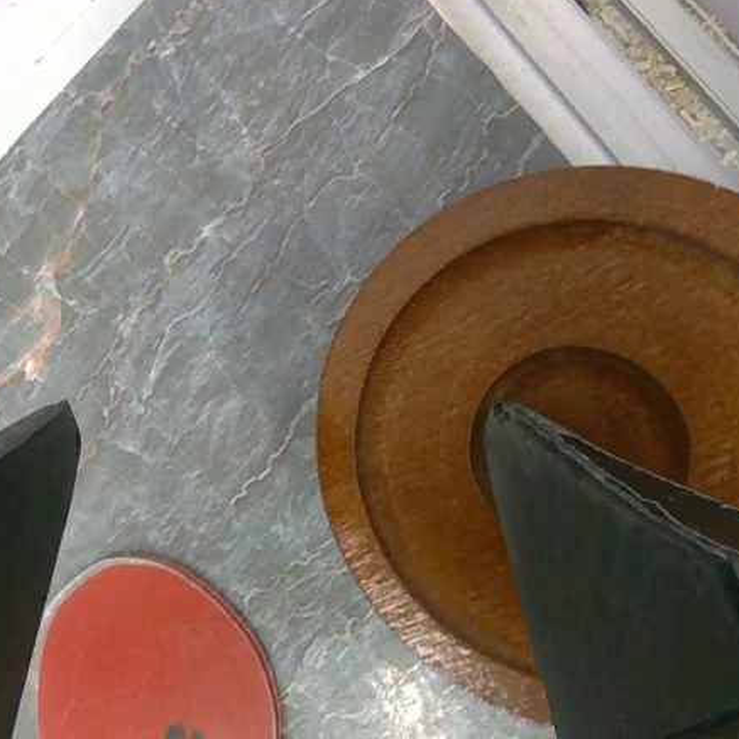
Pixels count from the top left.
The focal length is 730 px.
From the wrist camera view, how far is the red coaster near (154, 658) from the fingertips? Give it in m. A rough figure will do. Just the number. 0.09
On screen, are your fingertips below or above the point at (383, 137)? below
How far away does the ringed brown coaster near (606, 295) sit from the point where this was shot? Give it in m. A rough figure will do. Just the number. 0.14
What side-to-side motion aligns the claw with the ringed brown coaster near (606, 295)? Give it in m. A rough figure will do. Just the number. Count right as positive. +0.06
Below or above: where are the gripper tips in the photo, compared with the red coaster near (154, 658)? above
